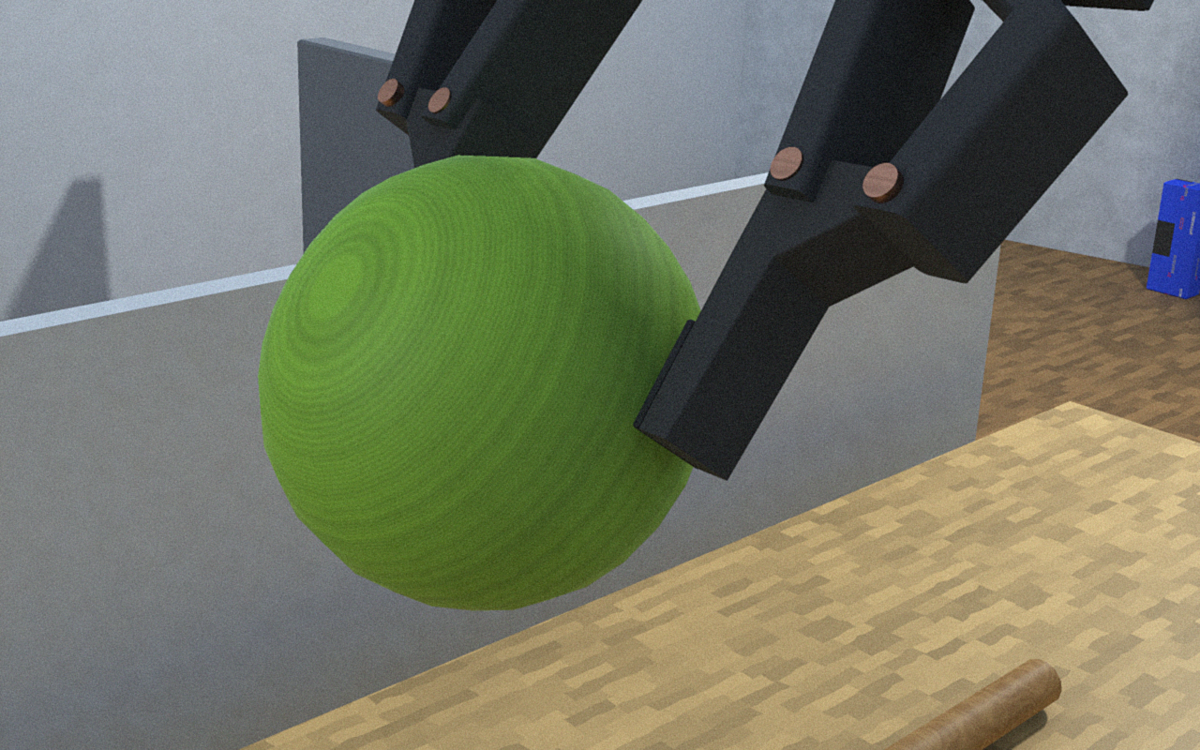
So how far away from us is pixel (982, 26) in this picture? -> 414 cm
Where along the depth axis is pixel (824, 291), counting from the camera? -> 20 cm
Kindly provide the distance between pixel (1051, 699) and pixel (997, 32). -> 68 cm
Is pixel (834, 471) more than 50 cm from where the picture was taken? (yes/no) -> Yes
